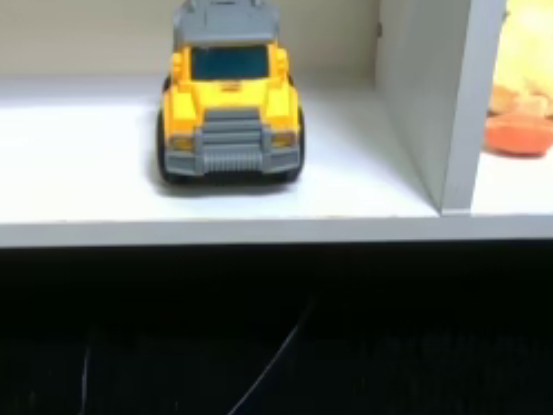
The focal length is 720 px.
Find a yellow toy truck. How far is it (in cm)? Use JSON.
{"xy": [232, 112], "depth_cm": 28.6}
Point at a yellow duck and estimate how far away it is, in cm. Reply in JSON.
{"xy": [551, 32], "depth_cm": 33.7}
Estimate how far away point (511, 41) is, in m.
0.339
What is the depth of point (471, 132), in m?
0.277
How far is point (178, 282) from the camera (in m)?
0.430
